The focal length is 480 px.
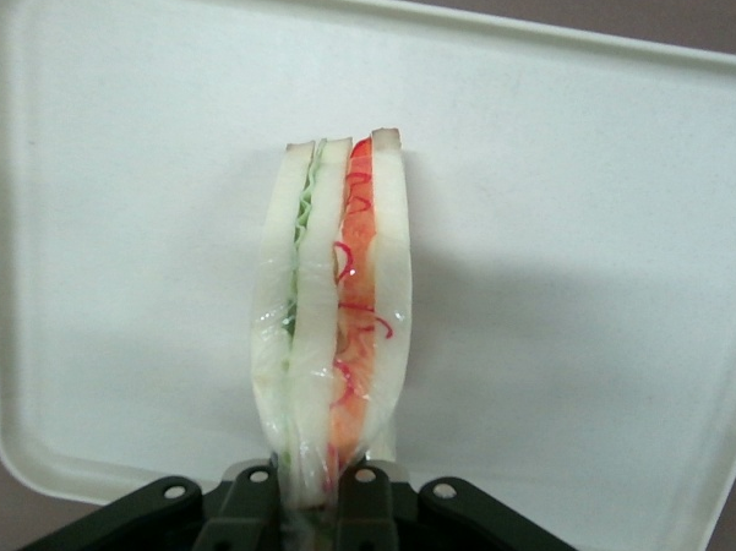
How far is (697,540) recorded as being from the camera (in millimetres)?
254

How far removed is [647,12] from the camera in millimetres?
199

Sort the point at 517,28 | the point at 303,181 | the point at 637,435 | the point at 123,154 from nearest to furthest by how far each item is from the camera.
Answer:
the point at 303,181 < the point at 517,28 < the point at 123,154 < the point at 637,435

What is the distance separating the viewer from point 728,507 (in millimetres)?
250

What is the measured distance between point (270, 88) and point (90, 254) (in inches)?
4.79

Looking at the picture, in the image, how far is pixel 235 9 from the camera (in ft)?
0.675

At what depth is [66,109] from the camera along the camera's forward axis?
0.219 meters

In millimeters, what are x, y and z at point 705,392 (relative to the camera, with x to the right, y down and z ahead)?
(169, 58, 236)

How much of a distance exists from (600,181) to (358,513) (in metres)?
0.183

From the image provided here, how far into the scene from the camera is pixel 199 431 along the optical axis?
0.254m

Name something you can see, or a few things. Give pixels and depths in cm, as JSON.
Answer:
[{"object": "tray", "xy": [581, 170], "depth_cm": 21.4}]

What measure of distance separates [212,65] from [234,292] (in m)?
0.104

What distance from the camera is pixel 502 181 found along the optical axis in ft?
0.712

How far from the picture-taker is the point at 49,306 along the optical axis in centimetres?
24.2

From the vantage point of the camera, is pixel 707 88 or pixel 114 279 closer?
pixel 707 88

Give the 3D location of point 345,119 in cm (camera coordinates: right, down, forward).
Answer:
(-1.0, -7.0, 21.4)

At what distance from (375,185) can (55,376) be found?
20.9 centimetres

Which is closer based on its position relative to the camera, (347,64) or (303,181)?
(303,181)
